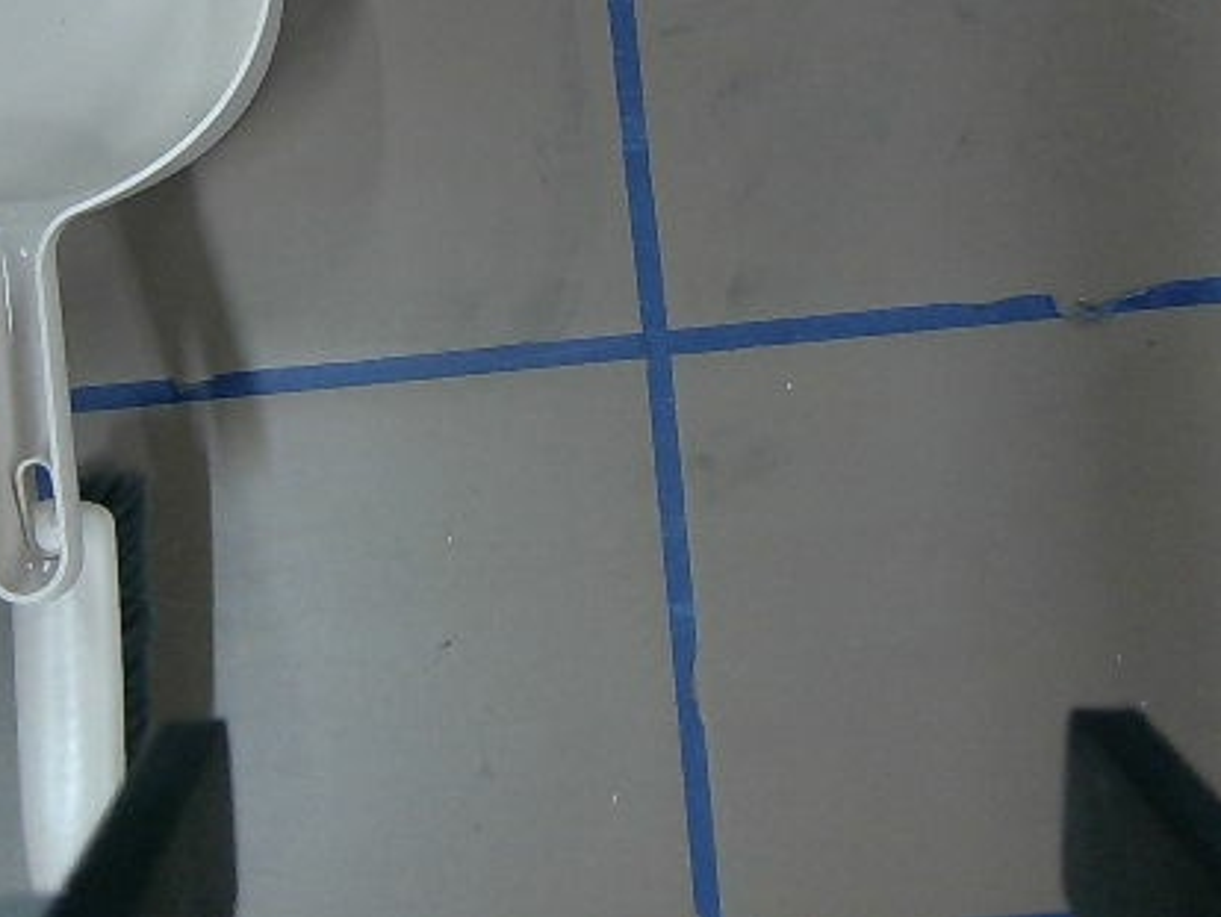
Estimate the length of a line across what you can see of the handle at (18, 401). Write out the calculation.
Physical span ≈ 12.6 cm
Endpoints: (0, 231), (40, 600)
Apparent span = √((40 - 0)² + (600 - 231)²) = 371 px
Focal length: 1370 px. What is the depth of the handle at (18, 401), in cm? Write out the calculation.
Distance from the camera = focal length × physical span / apparent span = 1370 × 12.6 / 371 = 46.5 cm
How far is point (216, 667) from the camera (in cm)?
54.3
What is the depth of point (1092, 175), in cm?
52.2
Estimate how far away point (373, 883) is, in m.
0.541
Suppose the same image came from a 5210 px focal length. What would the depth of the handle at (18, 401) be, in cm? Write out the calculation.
Distance from the camera = focal length × physical span / apparent span = 5210 × 12.6 / 371 = 176.9 cm
